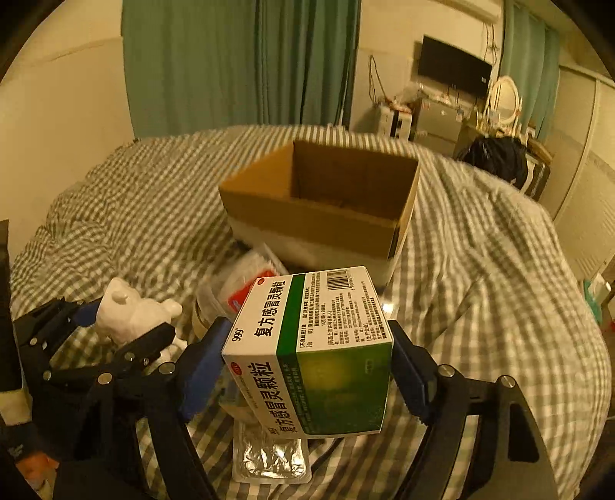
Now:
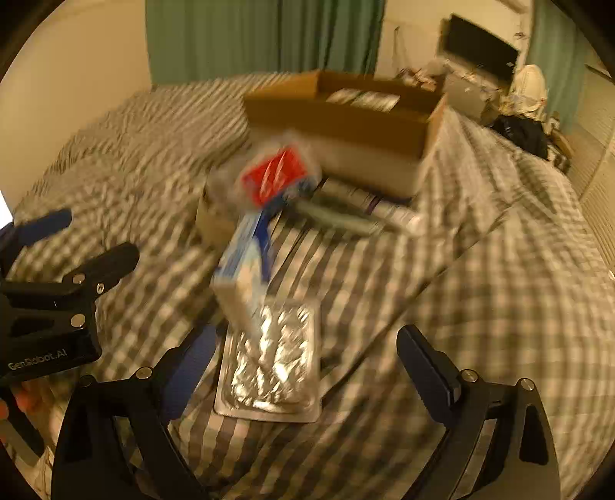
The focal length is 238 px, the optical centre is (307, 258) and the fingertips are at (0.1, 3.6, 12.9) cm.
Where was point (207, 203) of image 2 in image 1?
[198, 311]
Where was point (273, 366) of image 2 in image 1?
[273, 446]
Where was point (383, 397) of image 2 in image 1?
[358, 465]
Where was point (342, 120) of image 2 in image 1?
[317, 224]
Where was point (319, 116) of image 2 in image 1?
[294, 219]
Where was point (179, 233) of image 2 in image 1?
[179, 335]
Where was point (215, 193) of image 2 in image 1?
[203, 303]
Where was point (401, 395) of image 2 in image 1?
[370, 465]
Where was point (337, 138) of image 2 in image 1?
[313, 241]
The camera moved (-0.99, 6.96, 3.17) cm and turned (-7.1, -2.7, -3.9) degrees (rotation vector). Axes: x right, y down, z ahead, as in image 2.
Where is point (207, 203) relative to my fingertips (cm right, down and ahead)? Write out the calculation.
In image 1: (198, 311)
Lens distortion: too large to triangulate
Estimated depth ≈ 18.9 cm
Right of the camera ≈ -8.6 cm
Down from the camera ≈ -4.7 cm
Offset = (right, down, depth) − fingertips = (-8.6, -4.7, 18.9) − (0.1, 3.6, 12.9) = (-8.7, -8.3, 6.0) cm
Would the fingertips close on that exact spot? no
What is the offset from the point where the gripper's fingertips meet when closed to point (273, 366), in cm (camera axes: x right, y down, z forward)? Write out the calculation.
In image 1: (273, 446)
Lens distortion: too large to triangulate
Estimated depth ≈ 14.7 cm
Right of the camera ≈ -2.2 cm
Down from the camera ≈ 7.2 cm
Offset = (right, down, depth) − fingertips = (-2.2, 7.2, 14.7) − (0.1, 3.6, 12.9) = (-2.3, 3.6, 1.8) cm
Would the fingertips close on that exact spot? no
